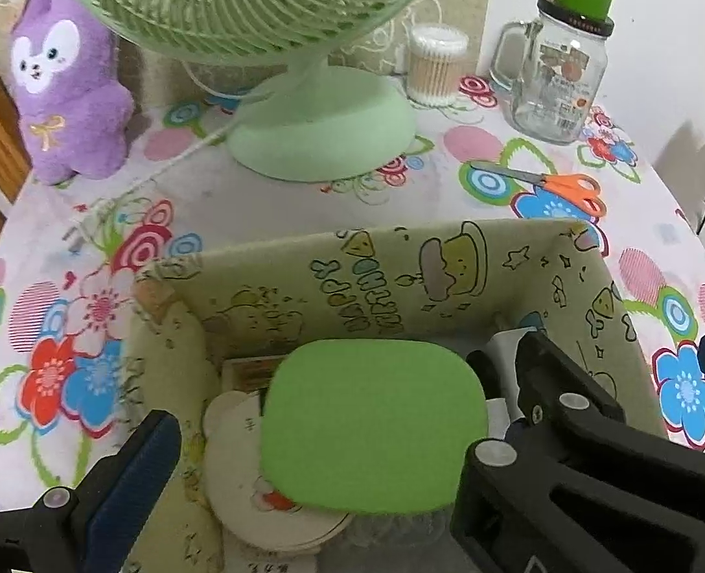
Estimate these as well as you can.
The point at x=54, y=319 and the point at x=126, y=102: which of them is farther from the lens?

Looks like the point at x=126, y=102.

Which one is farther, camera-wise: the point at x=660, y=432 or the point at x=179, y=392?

The point at x=179, y=392 lies farther out.

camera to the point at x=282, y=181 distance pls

I'd estimate 12.2 inches.

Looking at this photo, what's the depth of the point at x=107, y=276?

10.4 inches, roughly.

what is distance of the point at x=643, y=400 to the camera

The camera is 4.7 inches from the point at x=643, y=400.

